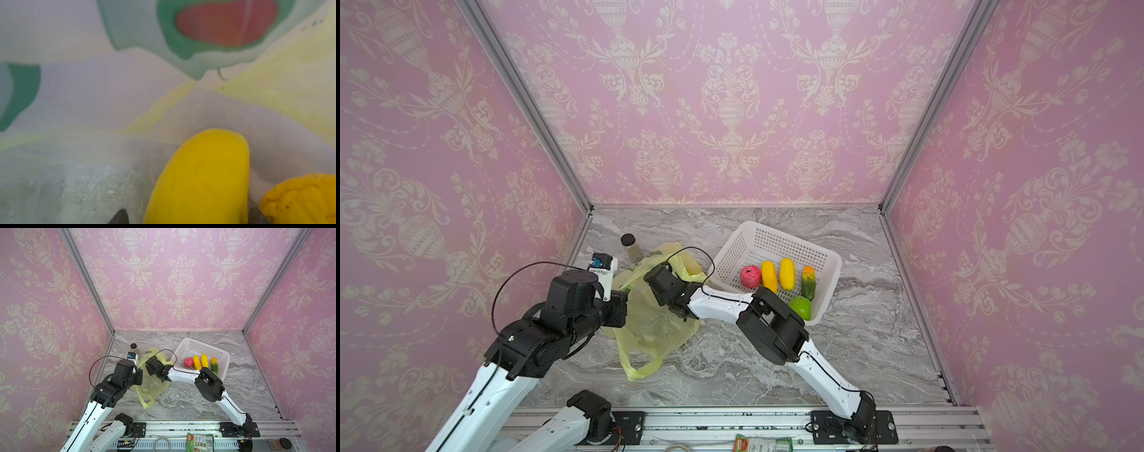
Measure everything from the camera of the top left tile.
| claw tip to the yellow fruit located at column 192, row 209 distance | 1.1 cm |
